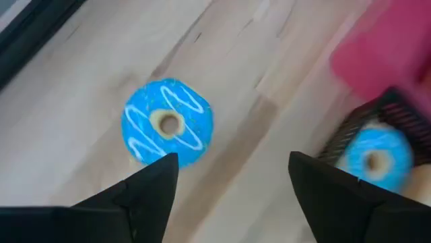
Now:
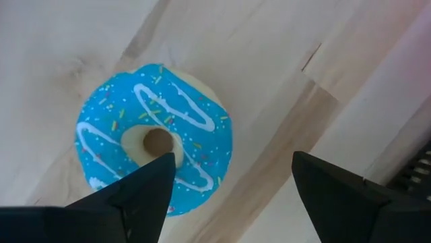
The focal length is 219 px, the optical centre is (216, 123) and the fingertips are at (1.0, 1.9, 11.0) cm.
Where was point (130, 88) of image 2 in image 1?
[158, 87]
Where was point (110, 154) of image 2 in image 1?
[143, 123]
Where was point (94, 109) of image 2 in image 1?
[137, 98]
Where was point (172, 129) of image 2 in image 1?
[179, 111]
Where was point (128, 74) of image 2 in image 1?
[157, 81]
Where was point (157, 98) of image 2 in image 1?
[173, 94]
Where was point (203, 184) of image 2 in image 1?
[196, 145]
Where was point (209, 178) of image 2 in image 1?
[200, 142]
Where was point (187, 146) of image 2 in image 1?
[187, 121]
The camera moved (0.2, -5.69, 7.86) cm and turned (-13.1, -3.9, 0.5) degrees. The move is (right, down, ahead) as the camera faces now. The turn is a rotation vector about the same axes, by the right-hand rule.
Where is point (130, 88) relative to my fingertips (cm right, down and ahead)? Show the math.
In image 1: (158, 87)
Lens distortion: small
With the camera's turn undone = (158, 87) rotated by (13.1, 3.9, -0.5) degrees = (170, 34)
Disparity in y = 34 - 88 = -54 px
Pixels from centre = 34 - 123 = -89 px
Depth = (focal length · move down - pixels from centre · move ahead) / disparity = (219 · (-5.69) - (-89) · 7.86) / (-54) = (-1246.11 - (-699.54)) / (-54) = -546.57 / (-54) = 10.1 cm
Right of the camera = (x - centre x) · depth / focal length = (130 - 216) · 10.1 / 219 = -4.0 cm
Down from the camera = (y - centre y) · depth / focal length = (88 - 123) · 10.1 / 219 = -1.6 cm
From the fingertips = (right, down, depth) - fingertips = (-4.0, -1.6, 10.1) - (1.0, 1.9, 11.0) = (-5.0, -3.5, -0.9) cm
Between the fingers? no
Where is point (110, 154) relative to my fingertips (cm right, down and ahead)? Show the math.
In image 1: (143, 123)
Lens distortion: small
With the camera's turn undone = (143, 123) rotated by (13.1, 3.9, -0.5) degrees = (157, 73)
Disparity in y = 73 - 154 = -81 px
Pixels from centre = 73 - 123 = -50 px
Depth = (focal length · move down - pixels from centre · move ahead) / disparity = (219 · (-5.69) - (-50) · 7.86) / (-81) = (-1246.11 - (-393)) / (-81) = -853.11 / (-81) = 10.5 cm
Right of the camera = (x - centre x) · depth / focal length = (110 - 216) · 10.5 / 219 = -5.1 cm
Down from the camera = (y - centre y) · depth / focal length = (154 - 123) · 10.5 / 219 = 1.5 cm
From the fingertips = (right, down, depth) - fingertips = (-5.1, 1.5, 10.5) - (1.0, 1.9, 11.0) = (-6.1, -0.4, -0.5) cm
Between the fingers? no
